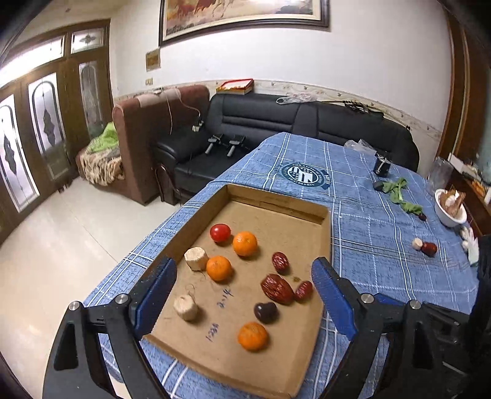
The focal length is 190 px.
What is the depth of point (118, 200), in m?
1.61
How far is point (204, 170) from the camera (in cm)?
120.8
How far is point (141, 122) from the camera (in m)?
1.15
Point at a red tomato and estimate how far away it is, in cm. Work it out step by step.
Position in the image: (220, 232)
Opposite edges: (210, 236), (230, 229)
Size in pixels = √((230 − 210)² + (236 − 229)²) = 21 px
Actual size ≈ 3.1 cm
Distance from the camera = focal length × actual size ÷ size in pixels = 190 × 3.1 ÷ 21 = 28.0 cm
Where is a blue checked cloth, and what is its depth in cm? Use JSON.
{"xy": [372, 251], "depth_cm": 28.3}
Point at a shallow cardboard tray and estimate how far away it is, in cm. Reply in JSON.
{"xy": [292, 226], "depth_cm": 32.9}
